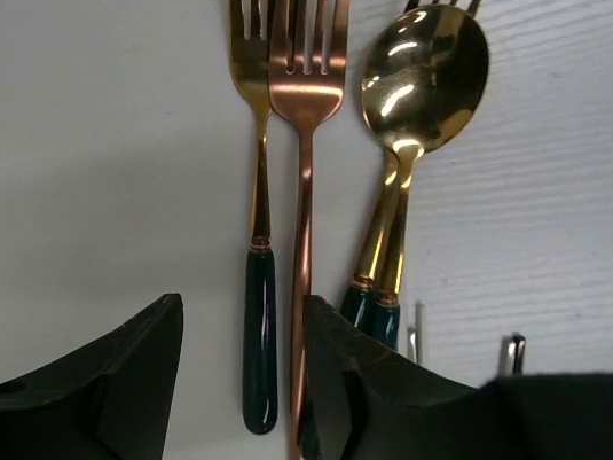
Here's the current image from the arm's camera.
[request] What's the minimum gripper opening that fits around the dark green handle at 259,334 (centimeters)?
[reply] about 1.3 centimeters
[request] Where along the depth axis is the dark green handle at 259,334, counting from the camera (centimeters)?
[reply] about 18.2 centimeters
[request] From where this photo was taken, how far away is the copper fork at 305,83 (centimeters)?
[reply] about 15.4 centimeters
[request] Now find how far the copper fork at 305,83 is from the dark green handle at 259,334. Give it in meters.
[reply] about 0.097 meters
